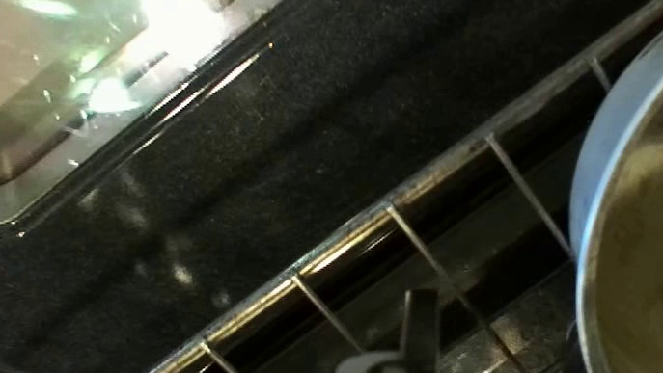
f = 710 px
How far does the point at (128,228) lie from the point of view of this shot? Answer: about 0.392 meters
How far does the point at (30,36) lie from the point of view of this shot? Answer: about 0.342 meters
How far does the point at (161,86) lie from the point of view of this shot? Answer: about 0.350 meters
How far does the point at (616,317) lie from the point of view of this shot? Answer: about 0.211 meters
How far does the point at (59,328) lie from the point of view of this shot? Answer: about 0.433 meters
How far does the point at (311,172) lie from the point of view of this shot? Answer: about 0.406 meters
